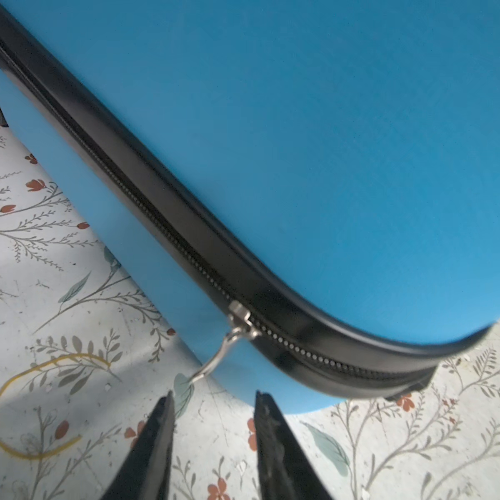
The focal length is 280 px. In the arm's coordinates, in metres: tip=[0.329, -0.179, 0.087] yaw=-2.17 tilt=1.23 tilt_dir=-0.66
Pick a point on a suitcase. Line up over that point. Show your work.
Suitcase: at (342, 169)
Where the gripper would land: (189, 457)
Offset right in the image ≈ 0.014 m
Offset up in the image ≈ 0.020 m
Image right, in the arm's axes = (cos(yaw), sin(yaw)) = (cos(-2.17), sin(-2.17)) = (-0.564, -0.826)
Image up, in the arm's axes = (-sin(yaw), cos(yaw)) = (0.826, -0.564)
Move = offset right · image right + offset up · image up = 0.014 · (-0.564, -0.826) + 0.020 · (0.826, -0.564) = (0.009, -0.023) m
New position = tip + move = (0.329, -0.179) + (0.009, -0.023) = (0.338, -0.202) m
Length of the move = √(0.009² + (-0.023)²) = 0.025 m
Lined up before moving (within 0.02 m)? 0.025 ≥ 0.02, so no
